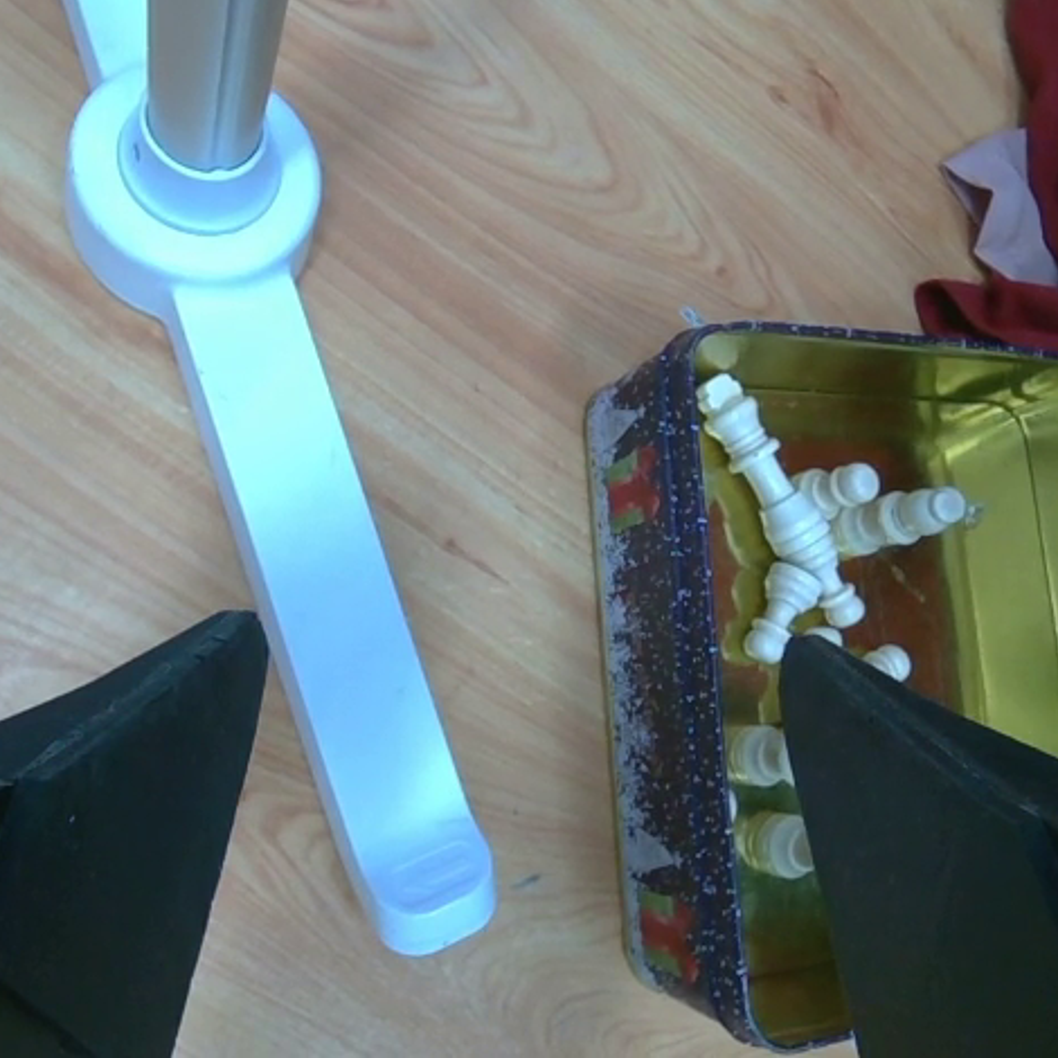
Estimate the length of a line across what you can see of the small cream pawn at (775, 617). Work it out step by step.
Physical size ≈ 2.7 cm
Edges: (756, 657), (799, 571)
Apparent size = √((799 - 756)² + (657 - 571)²) = 96 px
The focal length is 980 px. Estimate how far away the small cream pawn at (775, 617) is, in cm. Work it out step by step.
Distance = focal length × physical size / apparent size = 980 × 2.7 / 96 = 27.6 cm
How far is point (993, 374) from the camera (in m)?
0.291
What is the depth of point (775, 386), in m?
0.295
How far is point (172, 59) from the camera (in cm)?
17.8
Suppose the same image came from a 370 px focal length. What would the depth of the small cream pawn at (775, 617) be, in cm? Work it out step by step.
Distance = focal length × physical size / apparent size = 370 × 2.7 / 96 = 10.4 cm
